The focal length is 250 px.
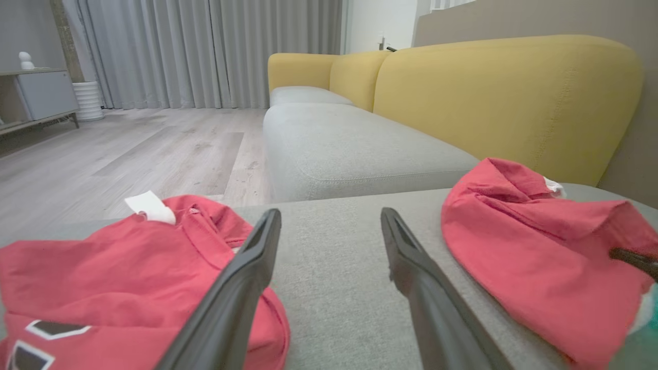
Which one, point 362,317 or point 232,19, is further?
point 232,19

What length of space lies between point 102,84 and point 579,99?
13.667 ft

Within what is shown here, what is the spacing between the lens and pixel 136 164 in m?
1.436

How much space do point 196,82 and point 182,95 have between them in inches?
9.54

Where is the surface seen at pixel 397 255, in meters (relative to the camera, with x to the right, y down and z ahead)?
(0.023, 0.020, 0.085)

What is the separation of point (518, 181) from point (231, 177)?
4.172 ft

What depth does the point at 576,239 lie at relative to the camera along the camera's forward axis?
212mm

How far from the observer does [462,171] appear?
64.9 centimetres

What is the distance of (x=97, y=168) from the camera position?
136.6cm

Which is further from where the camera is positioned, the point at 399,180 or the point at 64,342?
the point at 399,180

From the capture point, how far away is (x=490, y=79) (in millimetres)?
732

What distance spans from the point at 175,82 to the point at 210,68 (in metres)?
0.464

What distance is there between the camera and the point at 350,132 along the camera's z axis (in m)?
0.797

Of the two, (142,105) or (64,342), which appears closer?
(64,342)

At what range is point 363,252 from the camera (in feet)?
0.858

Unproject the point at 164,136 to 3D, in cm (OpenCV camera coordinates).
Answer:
(-131.3, -47.6, 196.7)

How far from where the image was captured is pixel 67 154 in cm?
153.5

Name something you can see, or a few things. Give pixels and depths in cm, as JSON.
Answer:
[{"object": "pale wood floor", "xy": [128, 148], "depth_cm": 169.3}, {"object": "yellow backrest", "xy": [504, 98], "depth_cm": 68.7}]
